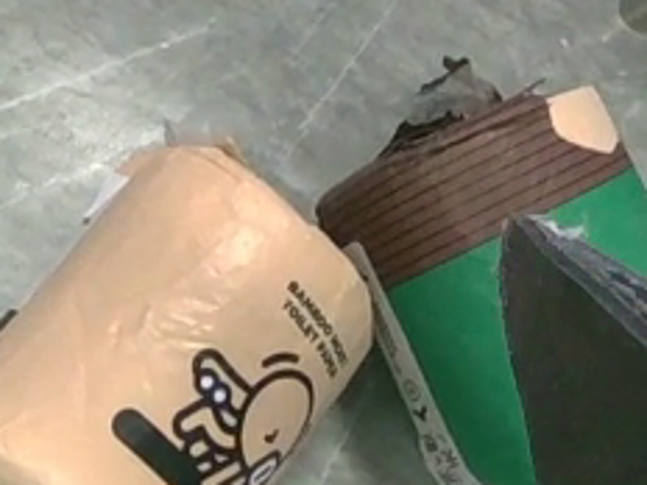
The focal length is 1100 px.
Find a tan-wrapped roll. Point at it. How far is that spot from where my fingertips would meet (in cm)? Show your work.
Where the fingertips would meet: at (251, 243), depth ≈ 14.9 cm
Tan-wrapped roll: at (124, 419), depth ≈ 30.9 cm
Ahead = object depth − fingertip depth = 30.9 − 14.9 = 16.0 cm
Right of the fingertips ≈ -3.5 cm
Down from the fingertips ≈ 7.0 cm
Total distance = √(ahead² + right² + down²) = √(16.0² + (-3.5)² + 7.0²) = 17.8 cm
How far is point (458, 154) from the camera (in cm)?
37.4
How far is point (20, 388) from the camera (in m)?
0.31
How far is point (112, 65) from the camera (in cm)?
46.2
